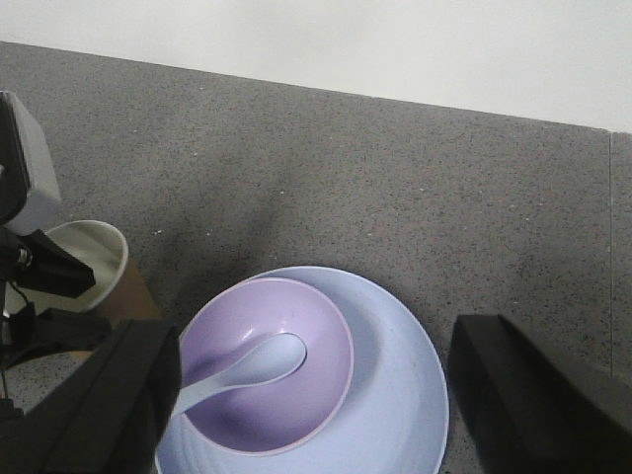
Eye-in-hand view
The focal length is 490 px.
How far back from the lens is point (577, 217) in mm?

487 millimeters.

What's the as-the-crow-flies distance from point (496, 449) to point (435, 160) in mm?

485 millimeters.

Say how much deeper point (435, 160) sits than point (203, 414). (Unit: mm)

193 millimeters.

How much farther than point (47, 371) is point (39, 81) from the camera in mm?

279 millimeters.

